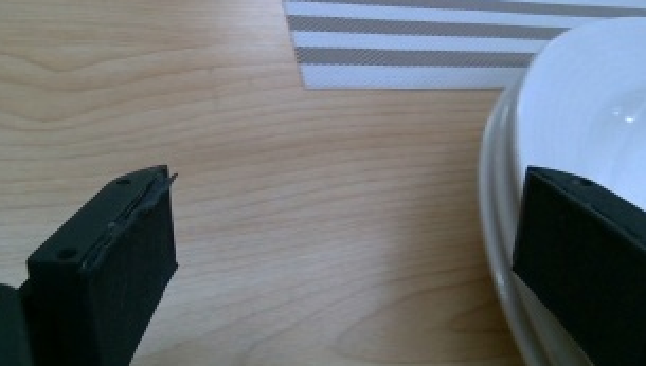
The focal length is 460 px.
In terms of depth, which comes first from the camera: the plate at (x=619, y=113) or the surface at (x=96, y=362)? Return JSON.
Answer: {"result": "surface at (x=96, y=362)"}
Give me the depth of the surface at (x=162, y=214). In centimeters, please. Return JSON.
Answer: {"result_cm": 8.5}
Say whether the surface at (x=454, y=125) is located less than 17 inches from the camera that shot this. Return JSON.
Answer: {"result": true}
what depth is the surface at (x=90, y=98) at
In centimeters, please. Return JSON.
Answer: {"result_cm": 16.7}
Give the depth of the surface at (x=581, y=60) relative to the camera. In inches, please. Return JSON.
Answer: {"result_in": 6.5}
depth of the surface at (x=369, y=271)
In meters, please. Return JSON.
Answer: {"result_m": 0.156}
